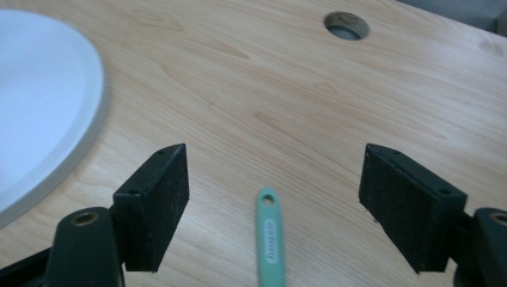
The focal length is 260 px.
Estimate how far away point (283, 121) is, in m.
0.200
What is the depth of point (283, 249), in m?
0.151
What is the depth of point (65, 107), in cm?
17.9
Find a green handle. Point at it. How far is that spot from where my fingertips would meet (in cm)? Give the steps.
Where the fingertips would meet: pixel (273, 158), depth ≈ 11.2 cm
Green handle: pixel (269, 234), depth ≈ 15.1 cm
Ahead = object depth - fingertip depth = 15.1 - 11.2 = 3.9 cm
Right of the fingertips ≈ 0.1 cm
Down from the fingertips ≈ 4.7 cm
Straight-line distance = √(ahead² + right² + down²) = √(3.9² + 0.1² + 4.7²) = 6.1 cm
